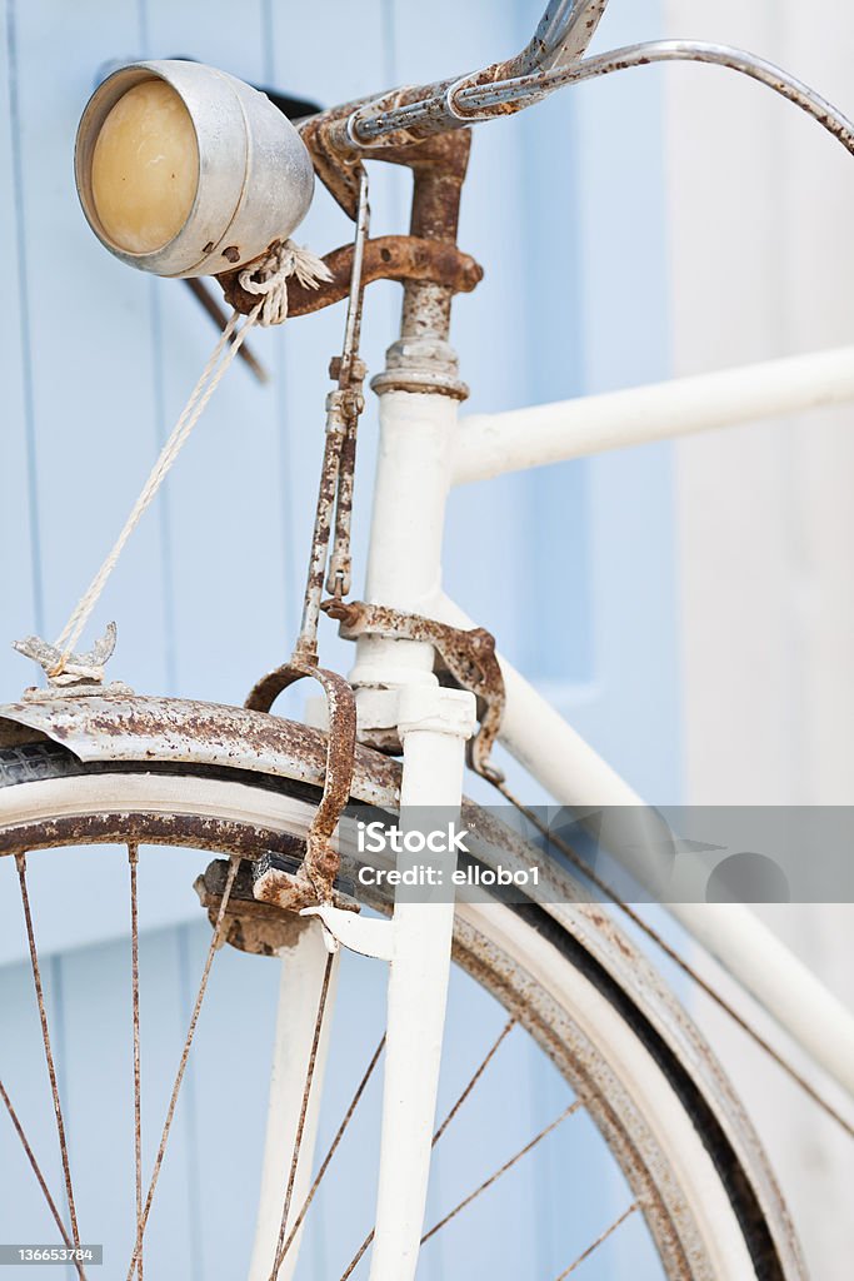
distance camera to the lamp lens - 86.6 cm.
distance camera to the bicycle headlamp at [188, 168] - 85.5 cm.
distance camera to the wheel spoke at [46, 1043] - 86.1 cm.
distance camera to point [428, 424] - 95.3 cm.
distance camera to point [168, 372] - 122.4 cm.
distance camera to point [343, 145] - 93.3 cm.
